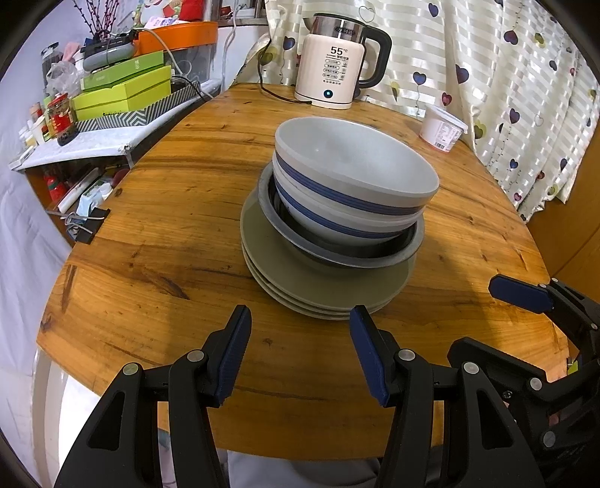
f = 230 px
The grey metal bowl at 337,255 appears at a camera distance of 5.0 inches.
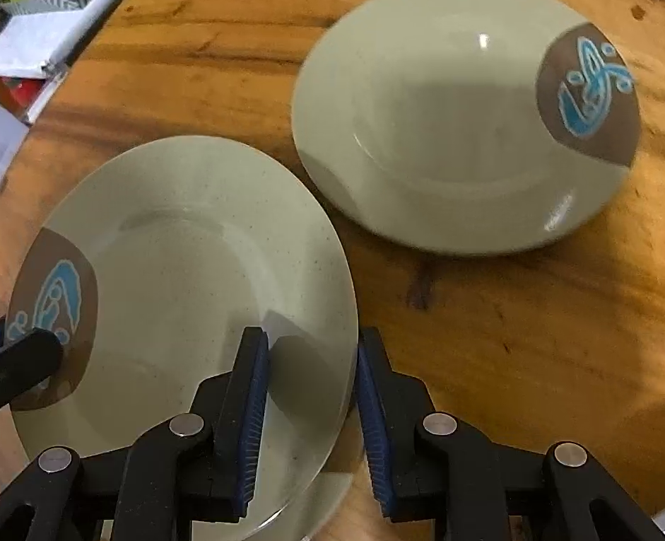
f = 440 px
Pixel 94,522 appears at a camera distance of 2.5 inches.
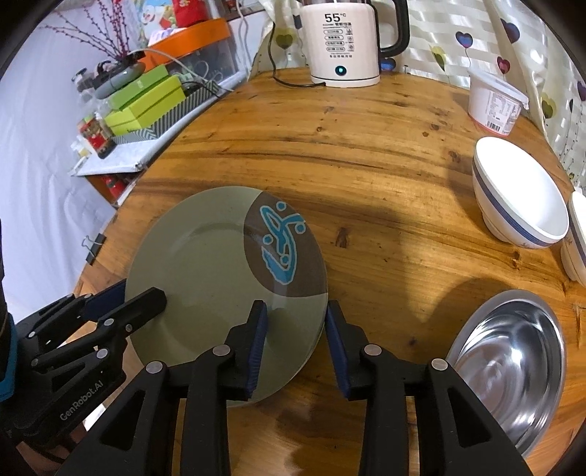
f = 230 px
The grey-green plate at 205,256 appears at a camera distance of 6.0 inches.
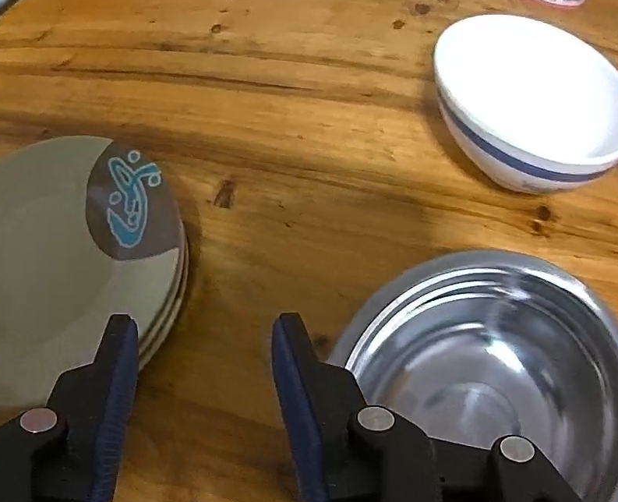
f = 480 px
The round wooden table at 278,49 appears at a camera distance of 12.6 inches.
